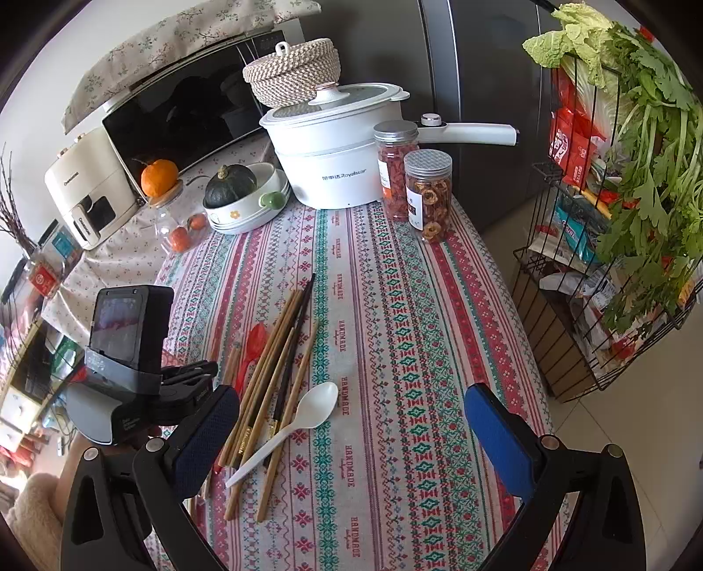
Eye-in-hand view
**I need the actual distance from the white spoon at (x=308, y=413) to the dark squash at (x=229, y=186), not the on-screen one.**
14.9 inches

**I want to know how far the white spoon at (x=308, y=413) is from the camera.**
9.7 inches

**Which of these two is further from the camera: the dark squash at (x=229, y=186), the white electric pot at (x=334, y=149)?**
The dark squash

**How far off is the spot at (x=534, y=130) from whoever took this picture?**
21.2 inches

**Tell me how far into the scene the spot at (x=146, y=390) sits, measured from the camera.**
5.9 inches

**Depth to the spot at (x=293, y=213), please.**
17.9 inches

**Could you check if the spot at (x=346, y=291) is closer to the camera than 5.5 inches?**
No

